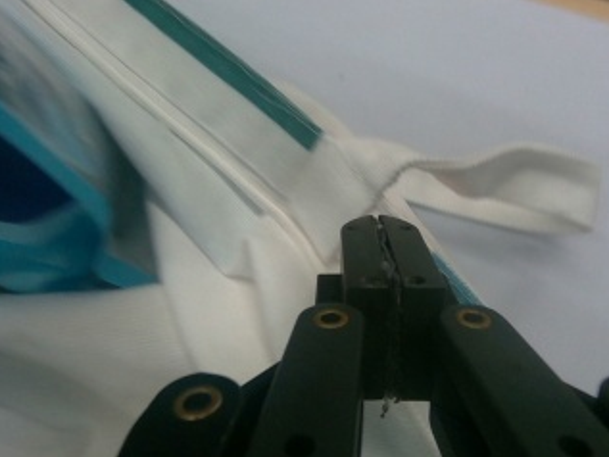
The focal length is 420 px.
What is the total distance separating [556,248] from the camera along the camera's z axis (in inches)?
6.68

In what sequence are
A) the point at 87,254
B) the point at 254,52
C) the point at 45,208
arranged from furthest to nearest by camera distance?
the point at 254,52 → the point at 87,254 → the point at 45,208

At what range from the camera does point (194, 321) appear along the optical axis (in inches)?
6.45

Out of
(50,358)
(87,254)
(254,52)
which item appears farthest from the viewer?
(254,52)

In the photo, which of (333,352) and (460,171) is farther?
(460,171)

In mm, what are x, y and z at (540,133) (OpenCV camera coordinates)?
(121, -49, 203)

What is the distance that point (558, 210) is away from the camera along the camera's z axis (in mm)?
170

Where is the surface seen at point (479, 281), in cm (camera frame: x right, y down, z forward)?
(7.3, 2.2, 16.7)

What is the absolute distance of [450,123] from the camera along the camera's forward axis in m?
0.214

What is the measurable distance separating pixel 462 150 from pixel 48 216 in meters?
0.174

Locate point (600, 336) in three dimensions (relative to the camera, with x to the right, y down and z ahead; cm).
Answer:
(11.3, 4.1, 14.9)

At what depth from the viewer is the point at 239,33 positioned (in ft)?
0.927

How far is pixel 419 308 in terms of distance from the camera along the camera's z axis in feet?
0.253

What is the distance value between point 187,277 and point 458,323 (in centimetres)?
12.4

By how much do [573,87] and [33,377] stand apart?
0.285 meters

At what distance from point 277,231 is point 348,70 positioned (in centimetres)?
13.1

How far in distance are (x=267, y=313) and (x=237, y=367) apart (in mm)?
22

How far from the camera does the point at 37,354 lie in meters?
0.161

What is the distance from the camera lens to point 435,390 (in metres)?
0.076

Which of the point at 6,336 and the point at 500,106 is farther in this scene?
the point at 500,106

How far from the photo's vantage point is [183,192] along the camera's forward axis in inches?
6.40

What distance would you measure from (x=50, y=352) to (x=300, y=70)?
0.627ft
